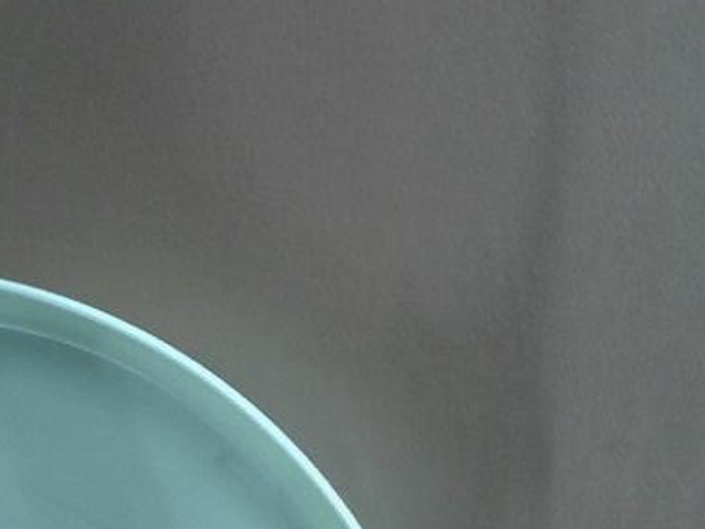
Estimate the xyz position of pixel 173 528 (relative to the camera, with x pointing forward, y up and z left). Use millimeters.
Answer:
(160, -50, 34)

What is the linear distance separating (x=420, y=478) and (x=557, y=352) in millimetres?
35

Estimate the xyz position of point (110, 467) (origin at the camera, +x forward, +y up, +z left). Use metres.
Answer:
(0.159, -0.038, 0.045)

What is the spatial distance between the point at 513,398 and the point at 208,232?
2.56 inches

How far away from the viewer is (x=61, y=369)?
0.515 ft

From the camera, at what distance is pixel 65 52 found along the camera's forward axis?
0.156m

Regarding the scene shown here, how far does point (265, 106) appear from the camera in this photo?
15.7 centimetres

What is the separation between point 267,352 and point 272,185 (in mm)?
31

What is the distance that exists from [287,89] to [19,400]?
77mm

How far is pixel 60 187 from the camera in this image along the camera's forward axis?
158 millimetres

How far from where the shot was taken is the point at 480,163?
15.8cm

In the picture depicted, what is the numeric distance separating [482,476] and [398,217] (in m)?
0.052

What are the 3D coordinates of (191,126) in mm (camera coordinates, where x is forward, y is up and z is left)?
(157, 26, 30)

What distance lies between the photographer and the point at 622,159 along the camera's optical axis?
158mm

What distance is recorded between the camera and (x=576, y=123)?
15.8 centimetres

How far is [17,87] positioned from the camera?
0.513 feet

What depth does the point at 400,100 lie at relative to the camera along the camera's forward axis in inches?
6.18
